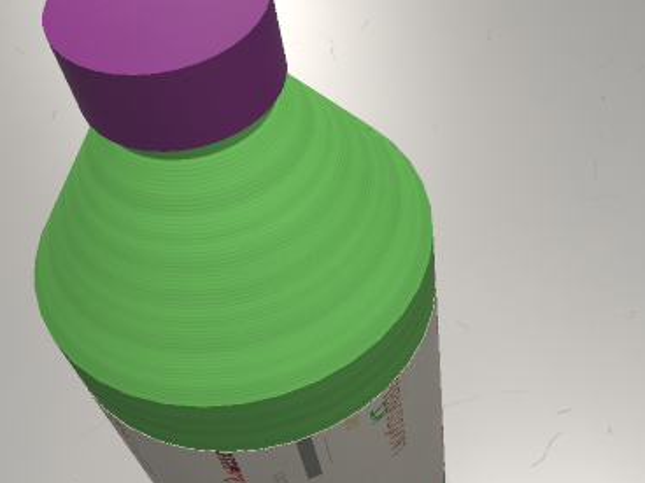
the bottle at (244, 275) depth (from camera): 133mm
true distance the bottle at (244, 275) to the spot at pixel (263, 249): 5mm
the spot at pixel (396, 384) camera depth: 157mm
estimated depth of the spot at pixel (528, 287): 277mm
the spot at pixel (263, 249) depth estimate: 133mm
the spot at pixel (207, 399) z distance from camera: 138mm
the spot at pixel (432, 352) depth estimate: 171mm
